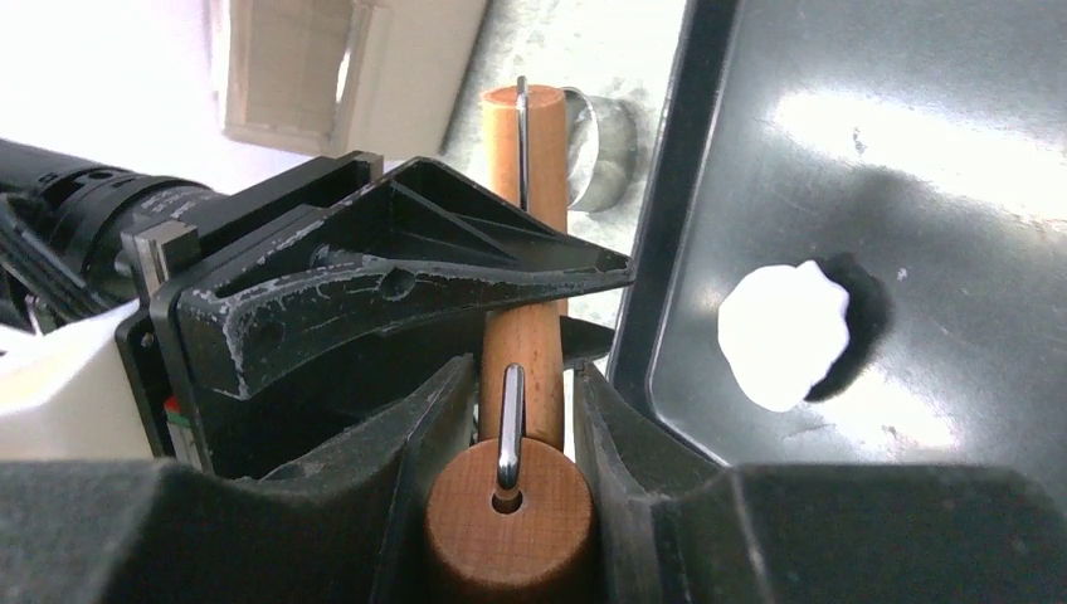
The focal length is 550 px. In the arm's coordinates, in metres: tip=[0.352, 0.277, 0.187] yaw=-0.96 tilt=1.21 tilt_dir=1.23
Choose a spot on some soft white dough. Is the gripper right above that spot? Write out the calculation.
Soft white dough: at (783, 327)
Going straight down, the gripper lands at: (522, 368)
Offset right in the image ~ -0.020 m, ignoring height (the point only appears right of the landing spot because of the viewpoint)
Offset up in the image ~ 0.006 m
Image right, in the arm's axes = (cos(yaw), sin(yaw)) = (cos(-0.96), sin(-0.96)) = (0.574, -0.819)
Image up, in the arm's axes = (-sin(yaw), cos(yaw)) = (0.819, 0.574)
Move = offset right * image right + offset up * image up = -0.020 * (0.574, -0.819) + 0.006 * (0.819, 0.574) = (-0.007, 0.020) m
Target = tip + move = (0.352, 0.277) + (-0.007, 0.020) = (0.345, 0.297) m
Distance to move = sqrt((-0.007)**2 + 0.020**2) = 0.021 m
Lined up (within 0.02 m)? 0.021 >= 0.02, so no
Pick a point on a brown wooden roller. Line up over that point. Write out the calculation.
Brown wooden roller: at (524, 327)
Going straight down, the gripper lands at: (522, 368)
Offset right in the image ~ -0.005 m
Offset up in the image ~ 0.010 m
Image right, in the arm's axes = (cos(yaw), sin(yaw)) = (cos(-0.96), sin(-0.96)) = (0.574, -0.819)
Image up, in the arm's axes = (-sin(yaw), cos(yaw)) = (0.819, 0.574)
Move = offset right * image right + offset up * image up = -0.005 * (0.574, -0.819) + 0.010 * (0.819, 0.574) = (0.005, 0.010) m
Target = tip + move = (0.352, 0.277) + (0.005, 0.010) = (0.357, 0.287) m
Distance to move = sqrt(0.005**2 + 0.010**2) = 0.011 m
Lined up before moving (within 0.02 m)? 0.011 < 0.02, so yes
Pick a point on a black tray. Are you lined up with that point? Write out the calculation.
Black tray: at (861, 154)
Going straight down, the gripper lands at: (522, 368)
Offset right in the image ~ 0.004 m
Offset up in the image ~ 0.082 m
Image right, in the arm's axes = (cos(yaw), sin(yaw)) = (cos(-0.96), sin(-0.96)) = (0.574, -0.819)
Image up, in the arm's axes = (-sin(yaw), cos(yaw)) = (0.819, 0.574)
Move = offset right * image right + offset up * image up = 0.004 * (0.574, -0.819) + 0.082 * (0.819, 0.574) = (0.069, 0.044) m
Target = tip + move = (0.352, 0.277) + (0.069, 0.044) = (0.421, 0.321) m
Distance to move = sqrt(0.069**2 + 0.044**2) = 0.082 m
Lined up (within 0.02 m)? 0.082 >= 0.02, so no
